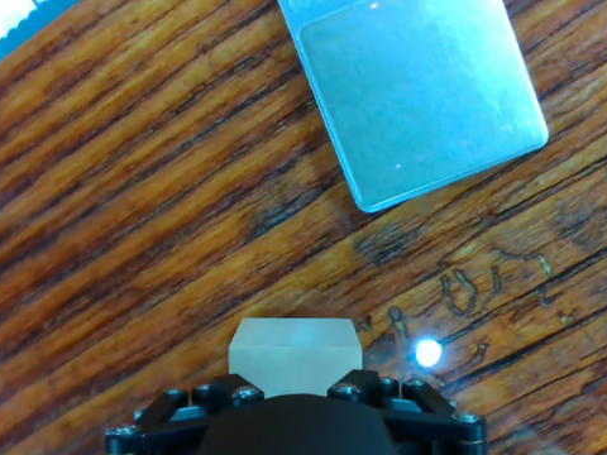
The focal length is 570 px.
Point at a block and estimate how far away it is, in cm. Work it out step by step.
Position in the image: (292, 354)
Edges: (229, 358), (362, 358)
Apparent size = 362 − 229 = 133 px
Physical size ≈ 5.4 cm
Depth = focal length × physical size ÷ apparent size = 570 × 5.4 ÷ 133 = 23.1 cm
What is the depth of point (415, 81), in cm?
29.5
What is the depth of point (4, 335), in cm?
32.6
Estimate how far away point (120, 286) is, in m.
0.32
